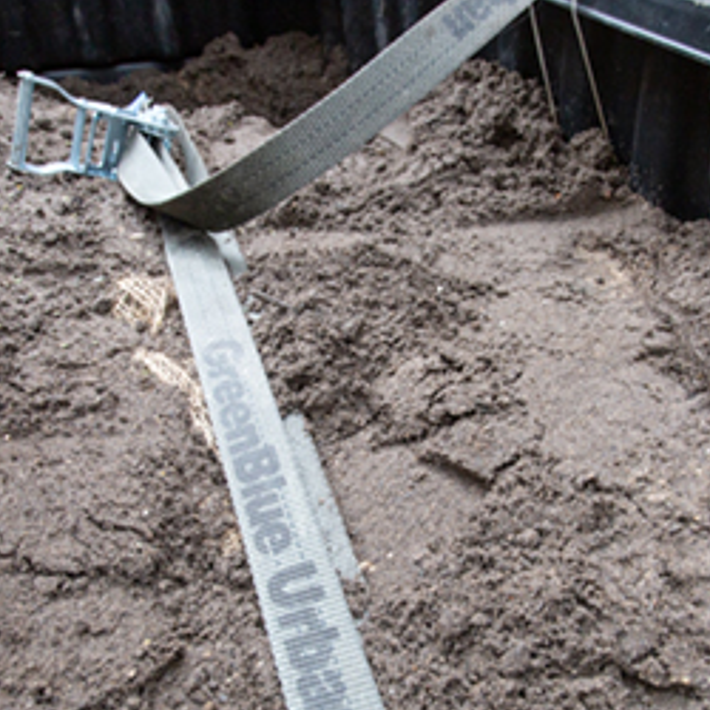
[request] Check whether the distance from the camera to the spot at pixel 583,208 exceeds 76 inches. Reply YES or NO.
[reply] NO
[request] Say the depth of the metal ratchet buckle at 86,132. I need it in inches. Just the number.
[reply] 37.0
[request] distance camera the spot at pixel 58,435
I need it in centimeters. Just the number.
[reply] 63.7
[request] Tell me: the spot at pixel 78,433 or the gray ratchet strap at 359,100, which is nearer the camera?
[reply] spot at pixel 78,433
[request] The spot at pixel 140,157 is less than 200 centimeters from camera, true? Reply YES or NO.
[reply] YES
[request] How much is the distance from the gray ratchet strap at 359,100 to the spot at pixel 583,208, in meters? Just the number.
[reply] 0.214
